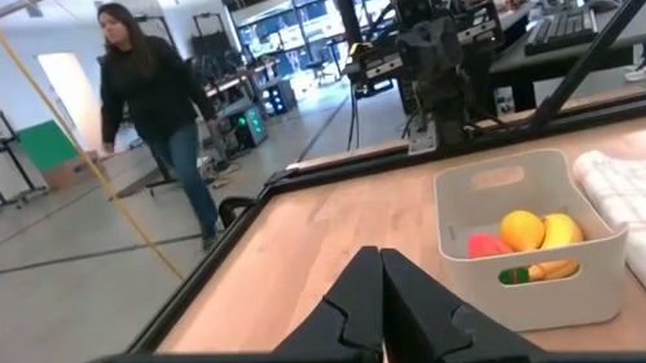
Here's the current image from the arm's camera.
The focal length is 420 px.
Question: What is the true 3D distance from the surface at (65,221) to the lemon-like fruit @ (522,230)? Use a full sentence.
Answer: The real-world distance between the surface at (65,221) and the lemon-like fruit @ (522,230) is approximately 17.7 ft.

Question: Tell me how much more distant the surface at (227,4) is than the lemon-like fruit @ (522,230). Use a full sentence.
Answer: Relative to the camera, the surface at (227,4) is deeper than the lemon-like fruit @ (522,230) by 15.8 ft.

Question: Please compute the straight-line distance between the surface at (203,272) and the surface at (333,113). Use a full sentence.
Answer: The real-world distance between the surface at (203,272) and the surface at (333,113) is approximately 14.4 ft.

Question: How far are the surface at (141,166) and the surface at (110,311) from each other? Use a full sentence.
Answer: The surface at (141,166) and the surface at (110,311) sit about 10.9 ft from each other.

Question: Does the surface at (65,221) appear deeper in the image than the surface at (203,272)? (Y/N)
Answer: Y

